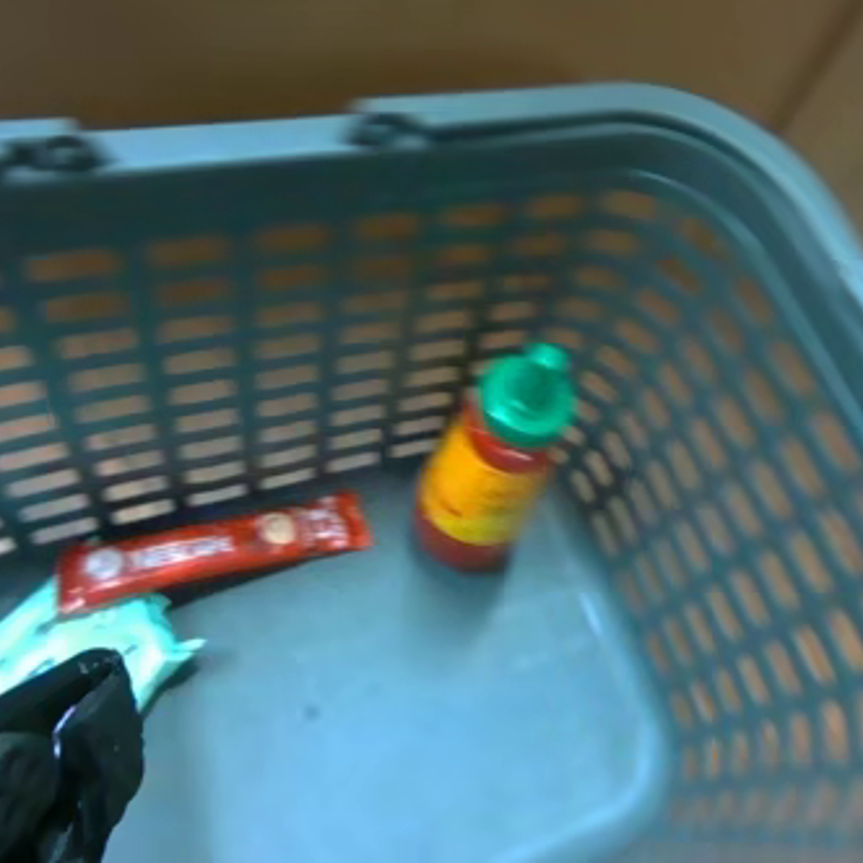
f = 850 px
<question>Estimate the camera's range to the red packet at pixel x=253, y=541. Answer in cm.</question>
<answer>43.0</answer>
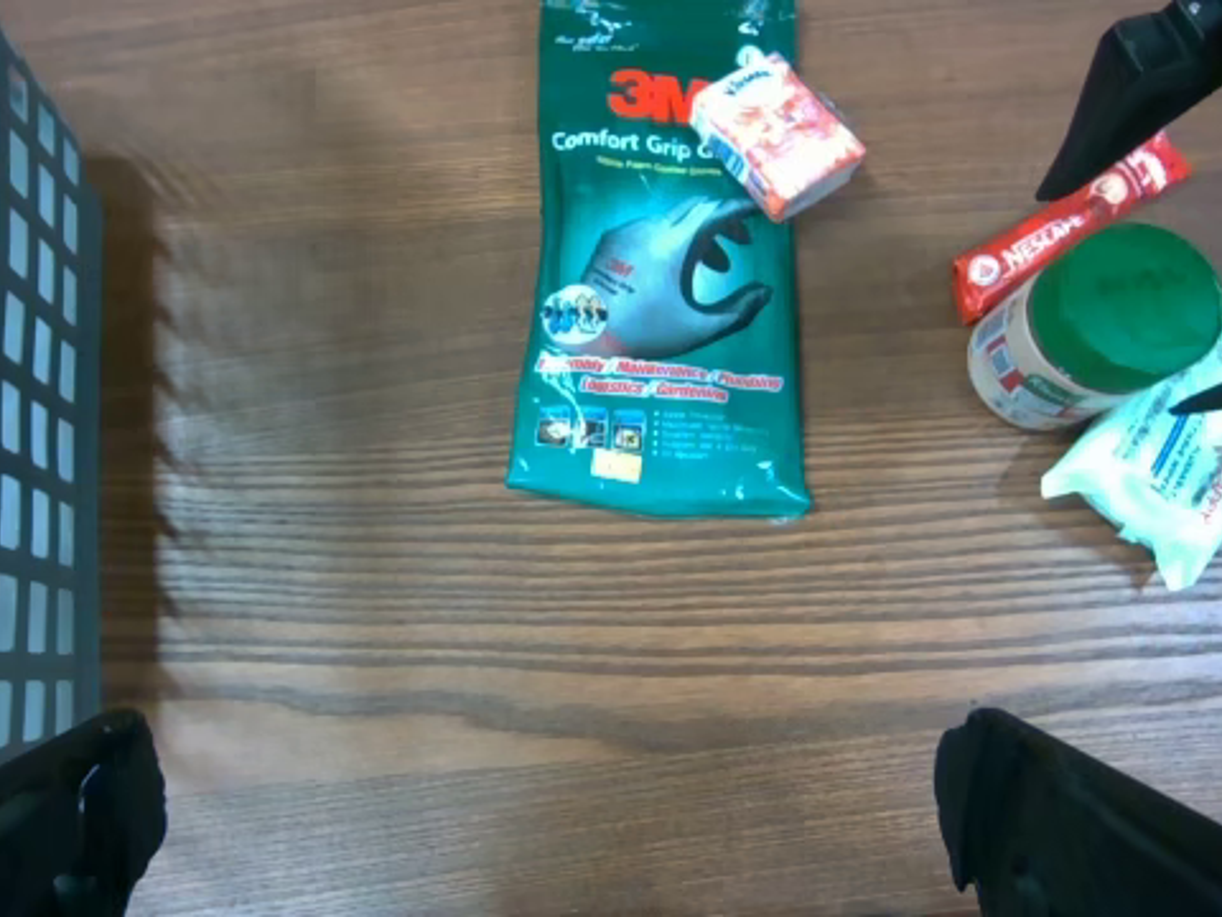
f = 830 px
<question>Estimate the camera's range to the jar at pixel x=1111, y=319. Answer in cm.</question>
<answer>32.0</answer>
